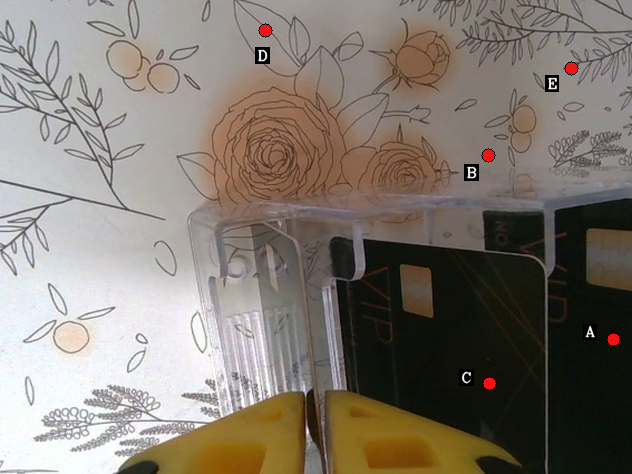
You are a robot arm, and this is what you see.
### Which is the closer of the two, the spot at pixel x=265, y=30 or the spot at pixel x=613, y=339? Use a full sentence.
Of the spot at pixel x=265, y=30 and the spot at pixel x=613, y=339, nearest the camera position is the spot at pixel x=613, y=339.

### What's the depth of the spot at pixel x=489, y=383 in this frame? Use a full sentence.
The z-distance from the camera to the spot at pixel x=489, y=383 is 0.082 metres.

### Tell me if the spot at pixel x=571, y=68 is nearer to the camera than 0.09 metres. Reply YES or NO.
NO.

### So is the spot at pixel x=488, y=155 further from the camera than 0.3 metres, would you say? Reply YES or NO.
NO.

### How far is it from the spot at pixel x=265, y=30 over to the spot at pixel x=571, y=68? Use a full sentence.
Taking depth into account, the spot at pixel x=265, y=30 and the spot at pixel x=571, y=68 are 0.112 metres apart.

